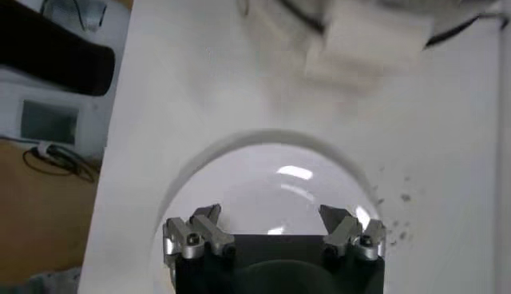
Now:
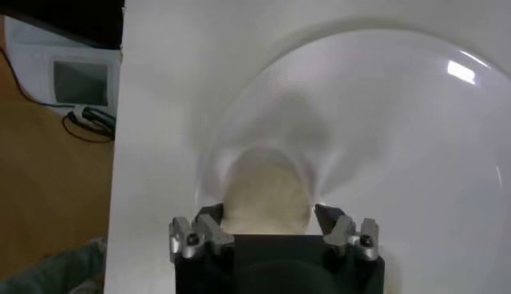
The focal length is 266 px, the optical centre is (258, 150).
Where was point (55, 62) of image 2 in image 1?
[25, 101]
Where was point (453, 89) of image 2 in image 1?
[326, 181]
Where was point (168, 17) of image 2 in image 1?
[142, 116]
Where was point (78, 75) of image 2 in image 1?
[47, 114]
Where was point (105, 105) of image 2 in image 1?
[72, 142]
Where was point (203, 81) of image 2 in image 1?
[163, 162]
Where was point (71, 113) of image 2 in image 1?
[34, 148]
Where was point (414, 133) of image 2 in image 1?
[304, 206]
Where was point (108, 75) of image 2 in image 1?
[79, 116]
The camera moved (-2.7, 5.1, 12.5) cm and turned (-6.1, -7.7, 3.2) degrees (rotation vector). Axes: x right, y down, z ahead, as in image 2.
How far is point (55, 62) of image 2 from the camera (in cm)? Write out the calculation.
Same point in image 1: (25, 101)
Lens distortion: small
With the camera's turn undone = (25, 101) rotated by (6.1, 7.7, -3.2) degrees = (75, 89)
Parallax in y = 89 - 62 = 27 px
Pixels from centre = 89 - 150 = -61 px
Depth = (focal length * move down - pixels from centre * move ahead) / parallax = (266 * 5.1 - (-61) * 12.5) / 27 = (1356.6 - (-762.5)) / 27 = 2119.1 / 27 = 78.5 cm
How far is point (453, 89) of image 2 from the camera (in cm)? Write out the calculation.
Same point in image 1: (326, 181)
Lens distortion: small
With the camera's turn undone = (326, 181) rotated by (6.1, 7.7, -3.2) degrees = (366, 148)
Parallax in x = 366 - 453 = -87 px
Pixels from centre = 366 - 258 = 108 px
Depth = (focal length * move right - pixels from centre * move ahead) / parallax = (266 * (-2.7) - 108 * 12.5) / (-87) = (-718.2 - 1350) / (-87) = -2068.2 / (-87) = 23.8 cm
